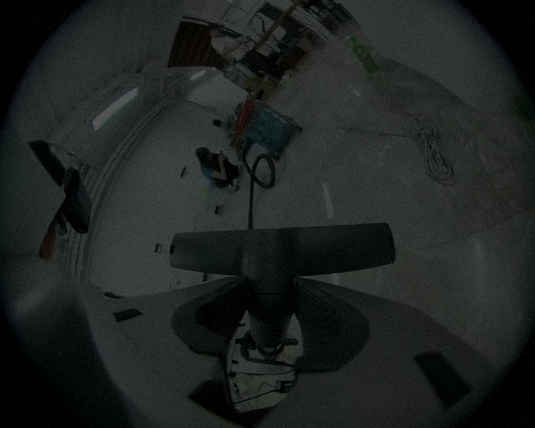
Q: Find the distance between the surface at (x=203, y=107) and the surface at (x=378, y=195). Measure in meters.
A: 5.9 meters.
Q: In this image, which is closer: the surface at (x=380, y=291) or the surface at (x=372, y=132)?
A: The surface at (x=380, y=291).
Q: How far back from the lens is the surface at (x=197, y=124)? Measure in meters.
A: 3.2 meters.
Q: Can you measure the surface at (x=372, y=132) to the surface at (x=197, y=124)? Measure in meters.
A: 4.8 meters.
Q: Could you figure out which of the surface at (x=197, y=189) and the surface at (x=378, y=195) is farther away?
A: The surface at (x=197, y=189).
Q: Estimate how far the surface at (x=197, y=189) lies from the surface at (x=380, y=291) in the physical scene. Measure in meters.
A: 3.0 meters.
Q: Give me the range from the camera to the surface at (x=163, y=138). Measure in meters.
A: 2.5 meters.
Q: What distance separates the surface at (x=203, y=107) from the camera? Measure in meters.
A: 3.5 meters.
